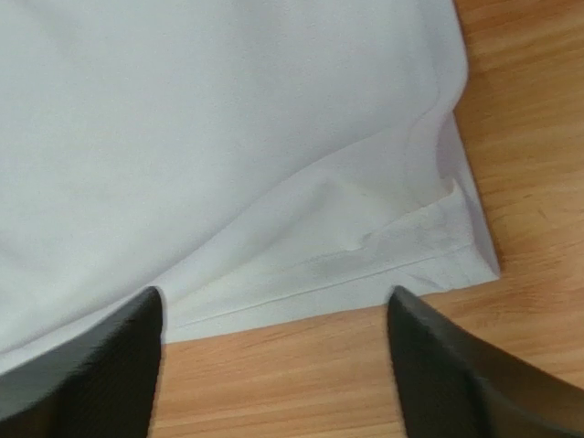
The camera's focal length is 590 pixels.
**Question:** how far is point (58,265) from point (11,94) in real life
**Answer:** Around 90 millimetres, point to point.

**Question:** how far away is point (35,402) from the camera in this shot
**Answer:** 76 millimetres.

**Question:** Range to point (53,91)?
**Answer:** I'd say 284 millimetres.

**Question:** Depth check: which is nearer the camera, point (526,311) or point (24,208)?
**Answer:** I'd say point (526,311).

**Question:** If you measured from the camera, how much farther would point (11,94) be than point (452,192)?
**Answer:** Estimated 74 millimetres.

